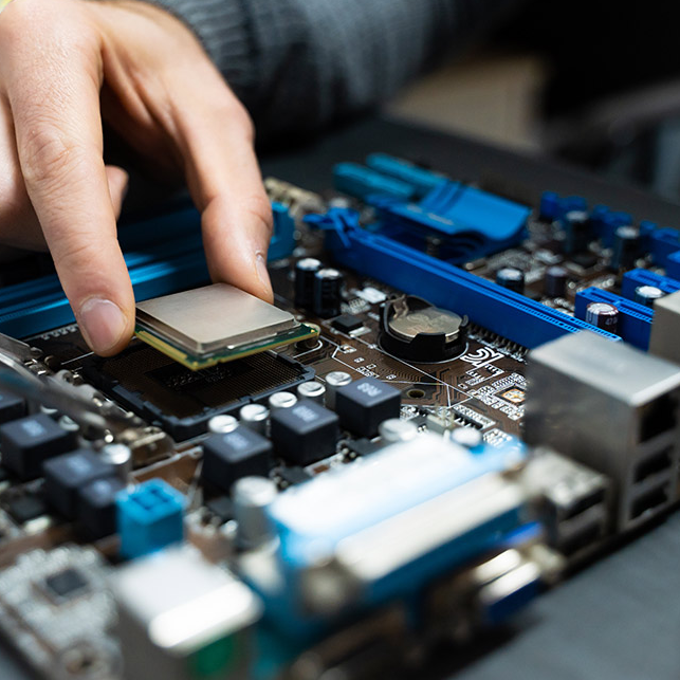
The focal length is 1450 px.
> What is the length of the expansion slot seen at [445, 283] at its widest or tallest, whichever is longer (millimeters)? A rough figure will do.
It's 91 mm long.
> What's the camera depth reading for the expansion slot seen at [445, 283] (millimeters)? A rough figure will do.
Looks like 392 mm.
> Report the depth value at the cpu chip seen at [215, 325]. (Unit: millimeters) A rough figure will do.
The cpu chip seen at [215, 325] sits about 353 mm away.
